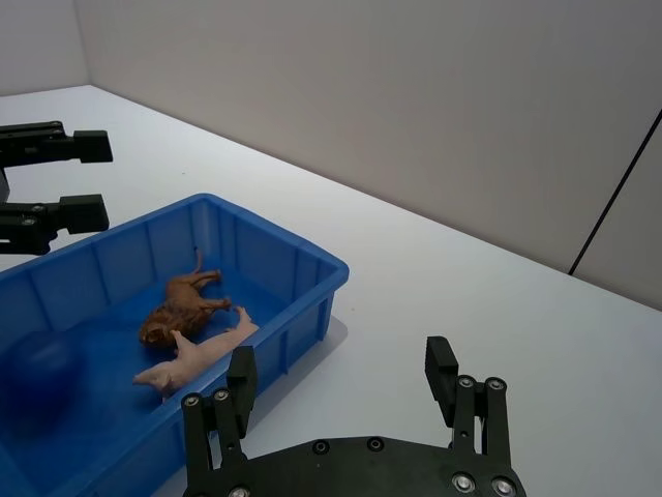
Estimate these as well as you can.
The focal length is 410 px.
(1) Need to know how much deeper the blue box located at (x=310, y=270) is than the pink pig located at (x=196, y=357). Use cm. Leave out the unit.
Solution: 5.9
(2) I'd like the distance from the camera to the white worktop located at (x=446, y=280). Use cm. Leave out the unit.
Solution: 44.5
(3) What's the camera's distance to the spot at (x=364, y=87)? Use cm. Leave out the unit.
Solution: 52.6
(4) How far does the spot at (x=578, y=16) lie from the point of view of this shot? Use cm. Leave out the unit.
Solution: 37.5
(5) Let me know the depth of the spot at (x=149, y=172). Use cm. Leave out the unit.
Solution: 58.3
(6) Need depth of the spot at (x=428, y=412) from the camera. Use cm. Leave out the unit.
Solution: 31.0
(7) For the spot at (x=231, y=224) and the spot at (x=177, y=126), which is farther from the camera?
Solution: spot at (x=177, y=126)
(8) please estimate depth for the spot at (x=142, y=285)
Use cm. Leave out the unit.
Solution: 37.2
